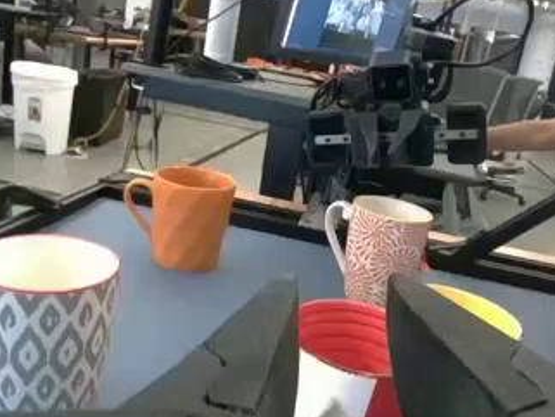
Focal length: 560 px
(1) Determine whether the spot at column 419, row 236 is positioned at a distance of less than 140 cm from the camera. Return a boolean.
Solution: true
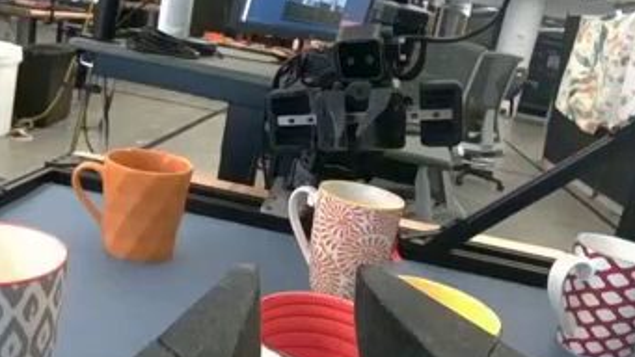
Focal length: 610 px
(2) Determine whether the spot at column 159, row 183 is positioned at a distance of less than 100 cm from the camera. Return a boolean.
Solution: true
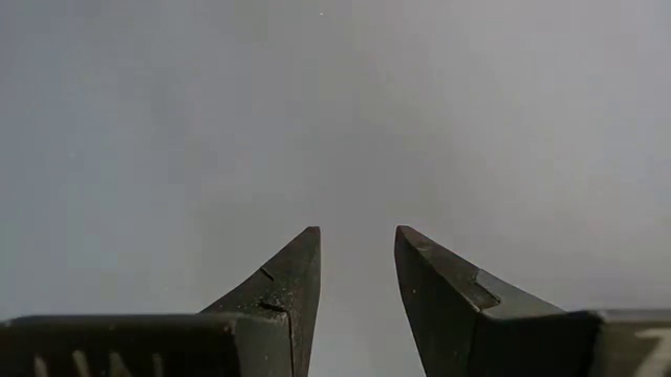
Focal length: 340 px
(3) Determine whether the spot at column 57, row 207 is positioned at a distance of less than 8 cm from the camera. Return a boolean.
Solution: false
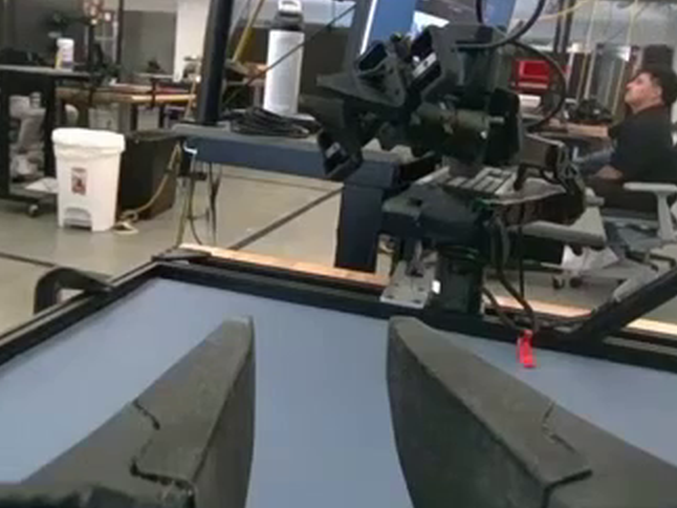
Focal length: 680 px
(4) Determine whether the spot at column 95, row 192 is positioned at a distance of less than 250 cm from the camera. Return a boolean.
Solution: false
